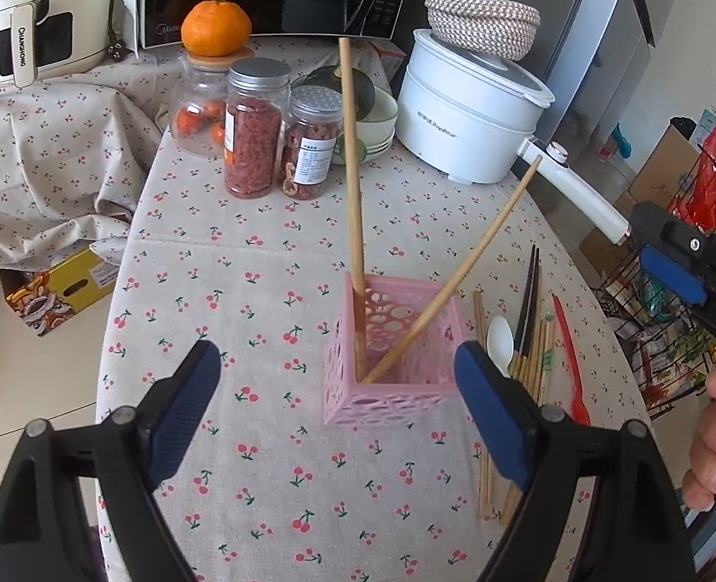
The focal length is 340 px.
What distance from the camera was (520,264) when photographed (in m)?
0.412

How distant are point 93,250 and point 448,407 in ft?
1.893

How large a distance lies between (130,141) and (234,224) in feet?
0.935

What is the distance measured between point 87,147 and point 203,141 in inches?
8.06

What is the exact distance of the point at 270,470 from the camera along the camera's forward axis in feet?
0.695

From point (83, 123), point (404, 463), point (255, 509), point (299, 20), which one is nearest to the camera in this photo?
point (255, 509)

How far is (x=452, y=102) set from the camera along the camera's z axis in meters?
0.377

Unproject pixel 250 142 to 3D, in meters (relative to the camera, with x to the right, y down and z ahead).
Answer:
(-0.102, -0.141, 0.289)

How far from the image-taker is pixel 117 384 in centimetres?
20.7

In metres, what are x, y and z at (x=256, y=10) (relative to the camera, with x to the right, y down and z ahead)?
(-0.140, -0.398, 0.342)

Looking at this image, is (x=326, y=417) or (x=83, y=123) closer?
(x=326, y=417)

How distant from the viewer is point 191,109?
0.327 metres

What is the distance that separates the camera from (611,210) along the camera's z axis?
37.4cm

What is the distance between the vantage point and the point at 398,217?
39.7 centimetres

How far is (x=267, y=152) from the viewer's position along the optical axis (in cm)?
30.9

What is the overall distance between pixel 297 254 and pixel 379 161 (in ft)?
0.705

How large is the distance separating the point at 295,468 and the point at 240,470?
39mm

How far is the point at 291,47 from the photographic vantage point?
46.3cm

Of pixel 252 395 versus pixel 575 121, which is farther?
pixel 575 121

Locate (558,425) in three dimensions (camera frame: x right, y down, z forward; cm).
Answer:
(5.2, 3.6, 7.2)

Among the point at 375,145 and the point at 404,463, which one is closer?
the point at 404,463

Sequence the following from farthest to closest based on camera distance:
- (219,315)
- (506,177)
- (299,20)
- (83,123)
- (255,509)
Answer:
(506,177)
(299,20)
(83,123)
(219,315)
(255,509)

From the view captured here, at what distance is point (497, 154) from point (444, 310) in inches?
12.80
